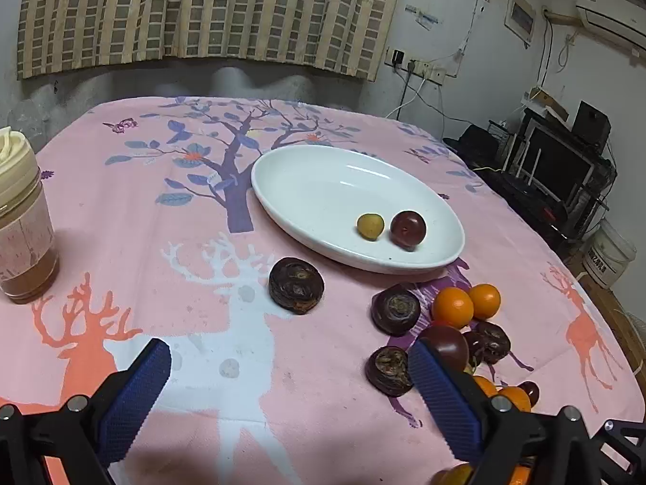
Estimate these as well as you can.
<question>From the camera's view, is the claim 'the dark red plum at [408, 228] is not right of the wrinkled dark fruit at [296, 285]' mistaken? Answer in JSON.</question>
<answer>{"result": "yes"}</answer>
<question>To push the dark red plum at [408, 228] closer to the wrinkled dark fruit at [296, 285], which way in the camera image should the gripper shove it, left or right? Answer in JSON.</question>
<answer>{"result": "left"}</answer>
